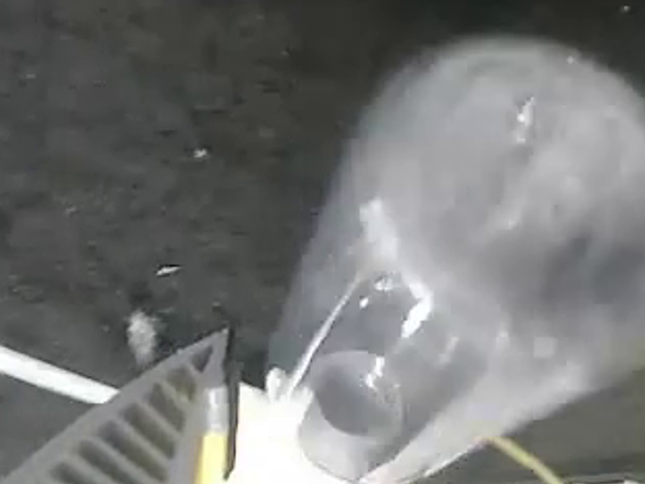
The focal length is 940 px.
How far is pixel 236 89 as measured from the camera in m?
0.16

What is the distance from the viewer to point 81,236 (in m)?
0.18

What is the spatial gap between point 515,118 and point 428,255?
0.101 ft

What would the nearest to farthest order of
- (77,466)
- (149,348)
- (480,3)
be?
1. (77,466)
2. (480,3)
3. (149,348)

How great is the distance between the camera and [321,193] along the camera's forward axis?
6.86 inches

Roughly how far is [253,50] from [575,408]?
0.12m

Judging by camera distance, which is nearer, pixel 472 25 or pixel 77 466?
pixel 77 466

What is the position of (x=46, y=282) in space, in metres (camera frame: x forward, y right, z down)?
(0.184, -0.053, 0.008)

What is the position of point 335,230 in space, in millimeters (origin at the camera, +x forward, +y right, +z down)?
(179, 3, -2)

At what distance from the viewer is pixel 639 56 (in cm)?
16.0

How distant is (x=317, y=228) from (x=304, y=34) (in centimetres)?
4.2

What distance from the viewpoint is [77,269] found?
182 millimetres

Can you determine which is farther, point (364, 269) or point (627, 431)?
point (627, 431)

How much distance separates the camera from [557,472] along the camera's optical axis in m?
0.25

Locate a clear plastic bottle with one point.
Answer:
[503,228]

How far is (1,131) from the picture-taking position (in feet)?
0.53

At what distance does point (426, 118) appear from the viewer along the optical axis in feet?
0.54

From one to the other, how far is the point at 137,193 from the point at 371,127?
0.04m
